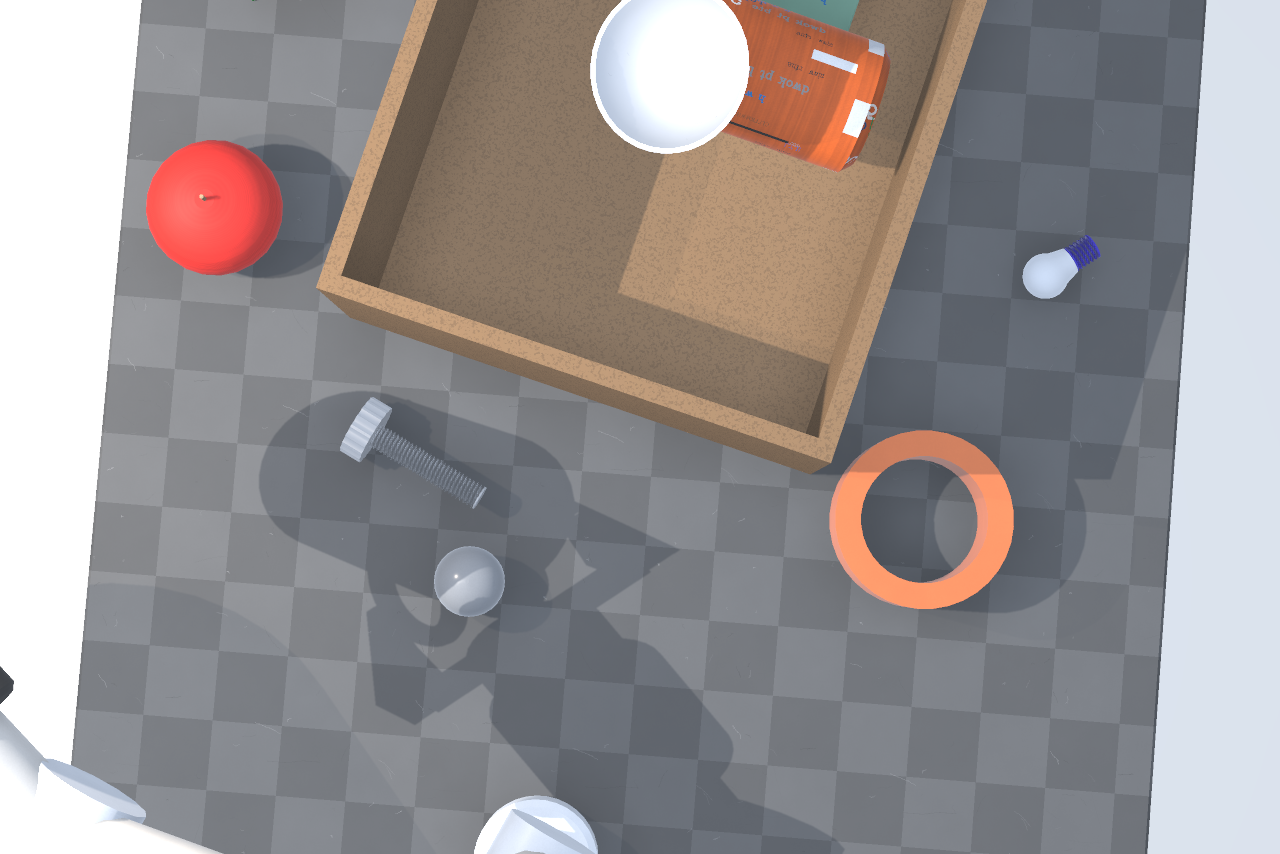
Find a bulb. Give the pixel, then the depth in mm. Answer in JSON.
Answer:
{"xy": [1058, 267], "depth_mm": 1568}

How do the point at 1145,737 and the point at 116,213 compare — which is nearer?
the point at 1145,737

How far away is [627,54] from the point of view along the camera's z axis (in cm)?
147.6

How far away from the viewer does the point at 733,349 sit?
1.588 metres

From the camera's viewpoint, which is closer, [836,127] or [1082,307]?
[836,127]

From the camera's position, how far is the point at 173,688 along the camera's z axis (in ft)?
5.182

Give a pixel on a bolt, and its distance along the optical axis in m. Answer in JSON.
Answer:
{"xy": [404, 452], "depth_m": 1.564}

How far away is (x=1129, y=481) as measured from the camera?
1587 mm

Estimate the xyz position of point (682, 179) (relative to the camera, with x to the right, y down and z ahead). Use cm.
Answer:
(2.6, -15.3, 159.4)

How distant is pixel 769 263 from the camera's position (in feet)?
5.220

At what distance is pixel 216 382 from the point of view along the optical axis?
1590mm

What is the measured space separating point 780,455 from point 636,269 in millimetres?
168

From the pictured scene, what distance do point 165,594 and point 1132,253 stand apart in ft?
2.075

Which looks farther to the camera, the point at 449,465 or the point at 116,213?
the point at 116,213

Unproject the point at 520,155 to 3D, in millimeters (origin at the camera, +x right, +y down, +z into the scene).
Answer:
(-74, -168, 1595)

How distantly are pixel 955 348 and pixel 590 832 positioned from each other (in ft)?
1.217

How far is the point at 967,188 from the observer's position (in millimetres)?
1597

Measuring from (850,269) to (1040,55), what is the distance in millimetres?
179

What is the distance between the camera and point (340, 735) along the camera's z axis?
157.8cm
